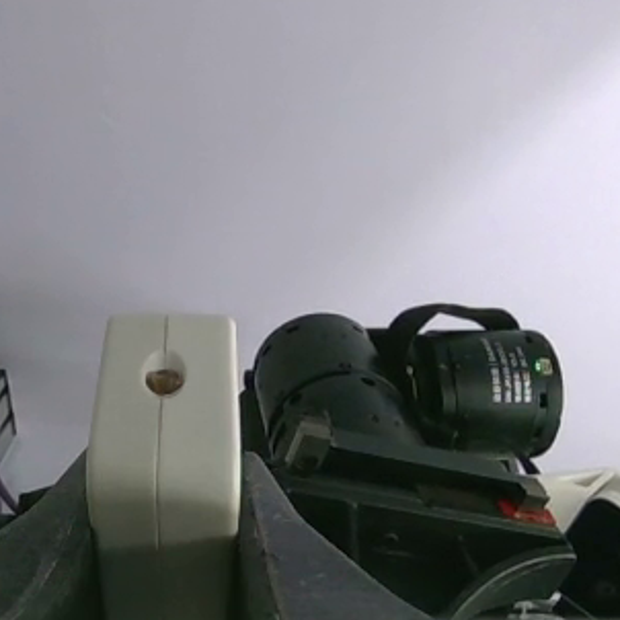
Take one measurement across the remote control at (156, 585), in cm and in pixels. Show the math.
True span ~ 1.7 cm
Endpoints: (103, 585), (228, 585)
Span in pixels = 228 - 103 = 125 px
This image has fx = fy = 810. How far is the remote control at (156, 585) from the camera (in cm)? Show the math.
Depth = focal length * true span / span in pixels = 810 * 1.7 / 125 = 11.0 cm
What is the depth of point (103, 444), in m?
0.102
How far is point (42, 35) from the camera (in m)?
0.722
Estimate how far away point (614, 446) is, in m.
0.930
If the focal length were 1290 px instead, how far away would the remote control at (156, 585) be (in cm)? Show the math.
Depth = focal length * true span / span in pixels = 1290 * 1.7 / 125 = 17.5 cm
